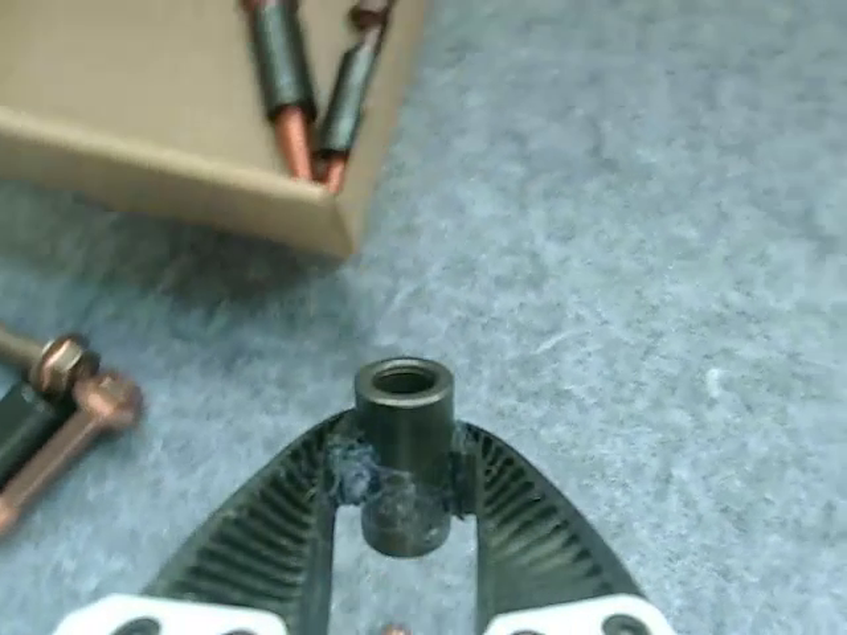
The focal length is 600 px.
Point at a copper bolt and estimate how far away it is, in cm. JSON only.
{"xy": [54, 364], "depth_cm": 17.5}
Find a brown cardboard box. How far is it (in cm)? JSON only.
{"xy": [130, 102], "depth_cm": 20.4}
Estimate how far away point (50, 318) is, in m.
0.19
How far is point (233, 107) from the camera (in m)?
0.20
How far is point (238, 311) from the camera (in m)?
0.19
